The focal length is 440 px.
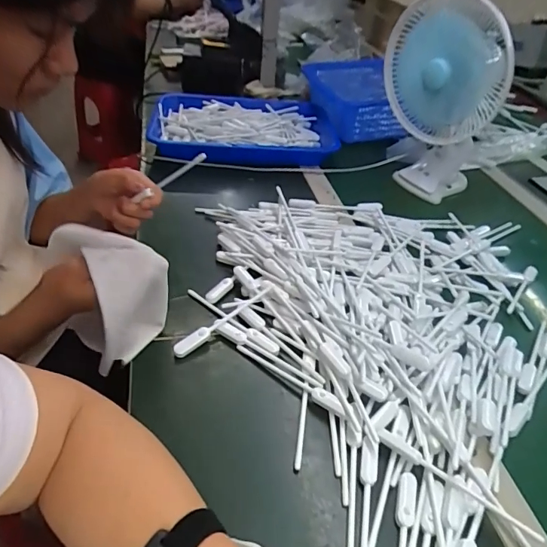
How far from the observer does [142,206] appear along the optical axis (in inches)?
21.57

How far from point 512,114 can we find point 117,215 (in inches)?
44.78

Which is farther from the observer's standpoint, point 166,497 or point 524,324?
point 524,324

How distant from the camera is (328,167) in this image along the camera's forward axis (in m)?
0.844

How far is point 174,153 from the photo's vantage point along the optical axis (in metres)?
0.827

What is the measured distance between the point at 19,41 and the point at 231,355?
351 millimetres

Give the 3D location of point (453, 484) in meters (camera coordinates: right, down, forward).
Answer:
(0.152, 0.179, 0.371)

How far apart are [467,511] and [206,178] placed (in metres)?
0.632

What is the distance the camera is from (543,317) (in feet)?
1.880

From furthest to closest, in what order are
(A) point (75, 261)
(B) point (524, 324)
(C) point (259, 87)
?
(C) point (259, 87) → (B) point (524, 324) → (A) point (75, 261)

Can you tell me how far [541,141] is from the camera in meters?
1.004

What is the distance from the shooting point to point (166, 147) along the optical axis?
832 mm

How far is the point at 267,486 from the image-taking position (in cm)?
37.9

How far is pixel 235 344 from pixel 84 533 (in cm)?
23.8

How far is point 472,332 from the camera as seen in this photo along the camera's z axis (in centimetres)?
51.7

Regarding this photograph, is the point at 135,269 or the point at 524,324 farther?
the point at 524,324

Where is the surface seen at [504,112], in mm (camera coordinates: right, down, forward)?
(617, -429, 1173)

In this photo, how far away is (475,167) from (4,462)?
940 mm

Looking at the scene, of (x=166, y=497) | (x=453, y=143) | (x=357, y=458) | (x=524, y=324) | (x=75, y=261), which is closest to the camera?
(x=166, y=497)

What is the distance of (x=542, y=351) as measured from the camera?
0.519 metres

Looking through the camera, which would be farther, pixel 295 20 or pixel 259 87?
pixel 295 20

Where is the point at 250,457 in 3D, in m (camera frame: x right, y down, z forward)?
(-0.021, 0.168, 0.401)

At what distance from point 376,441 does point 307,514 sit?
87 millimetres
